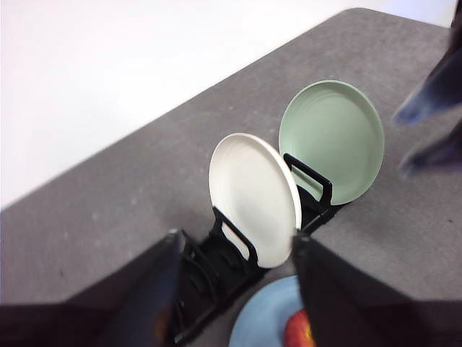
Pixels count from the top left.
Query: How long is a straight line from the fingertips to the rack located at (216, 267)?
Result: 412 millimeters
Query: How far do I need to slide sideways to line up with the apple located at (297, 332)?
Result: right 17 millimeters
